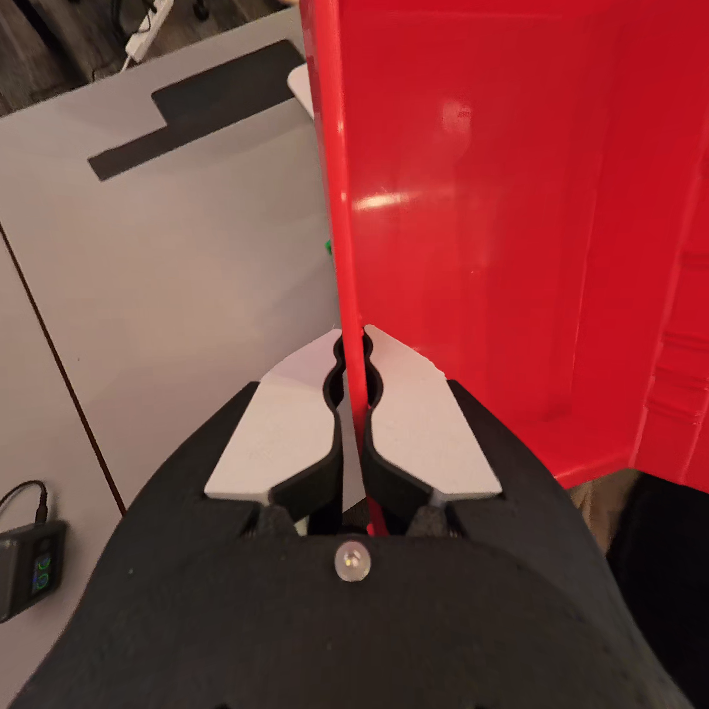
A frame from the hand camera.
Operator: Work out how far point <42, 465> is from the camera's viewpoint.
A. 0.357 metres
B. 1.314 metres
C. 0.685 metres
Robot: A
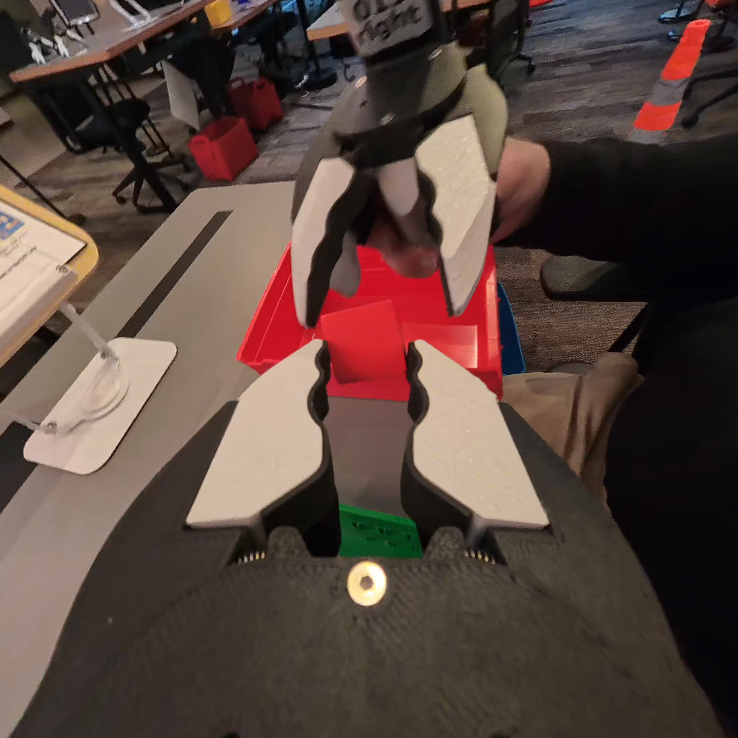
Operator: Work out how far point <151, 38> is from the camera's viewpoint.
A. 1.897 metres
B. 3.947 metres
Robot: A
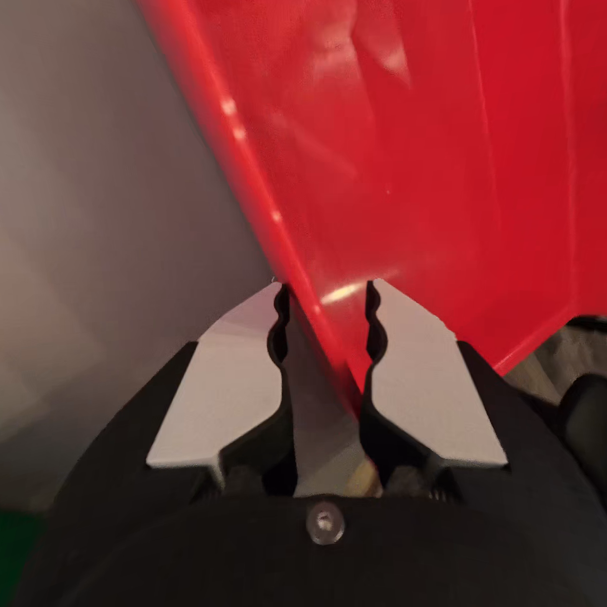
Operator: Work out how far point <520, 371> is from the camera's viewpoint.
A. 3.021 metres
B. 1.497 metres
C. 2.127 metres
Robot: B
